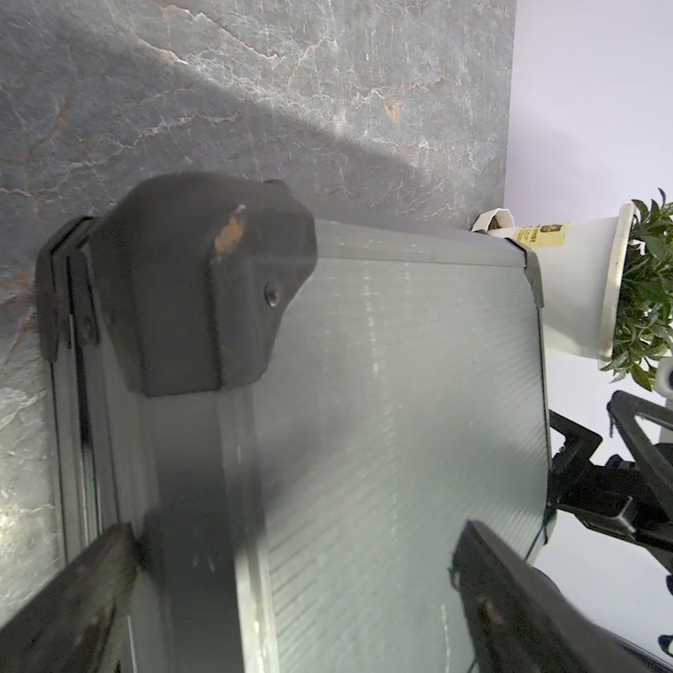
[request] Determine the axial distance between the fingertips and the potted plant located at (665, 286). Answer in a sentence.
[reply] The forward distance from the fingertips along the approach axis to the potted plant located at (665, 286) is 25.2 cm.
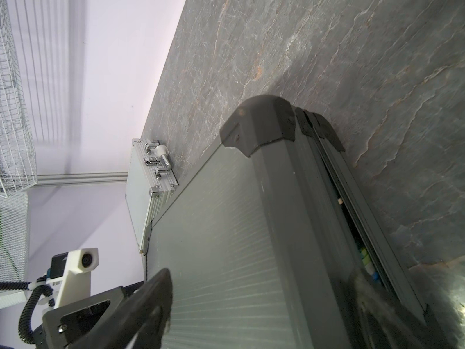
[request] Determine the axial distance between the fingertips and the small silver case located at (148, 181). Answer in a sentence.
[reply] The forward distance from the fingertips along the approach axis to the small silver case located at (148, 181) is 31.2 cm.
